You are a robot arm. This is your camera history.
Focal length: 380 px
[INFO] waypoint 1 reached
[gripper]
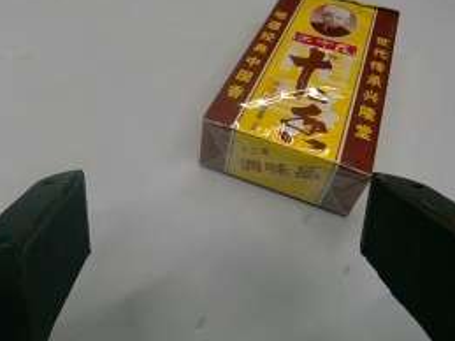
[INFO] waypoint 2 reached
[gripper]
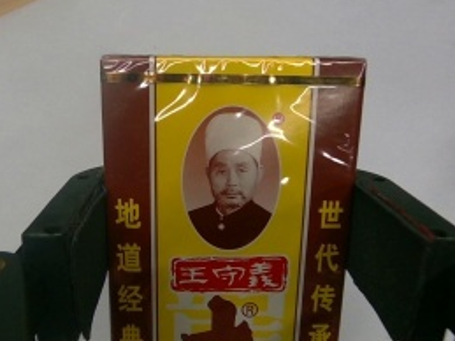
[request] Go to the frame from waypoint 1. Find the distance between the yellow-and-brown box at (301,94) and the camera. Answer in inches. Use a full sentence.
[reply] The depth of the yellow-and-brown box at (301,94) is 5.8 inches.
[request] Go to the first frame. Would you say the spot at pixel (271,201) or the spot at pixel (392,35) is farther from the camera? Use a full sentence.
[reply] In terms of distance to the camera, between the spot at pixel (271,201) and the spot at pixel (392,35) the larger belongs to the spot at pixel (392,35).
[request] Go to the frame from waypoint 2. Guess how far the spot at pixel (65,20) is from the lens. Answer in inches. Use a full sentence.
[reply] Along the camera's viewing axis, the spot at pixel (65,20) is 10.9 inches out.
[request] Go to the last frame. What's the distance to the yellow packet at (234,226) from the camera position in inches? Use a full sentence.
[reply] The distance from the camera to the yellow packet at (234,226) is 3.4 inches.
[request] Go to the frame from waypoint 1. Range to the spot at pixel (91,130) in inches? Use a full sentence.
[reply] From where the picture was taken, the spot at pixel (91,130) is about 6.1 inches away.
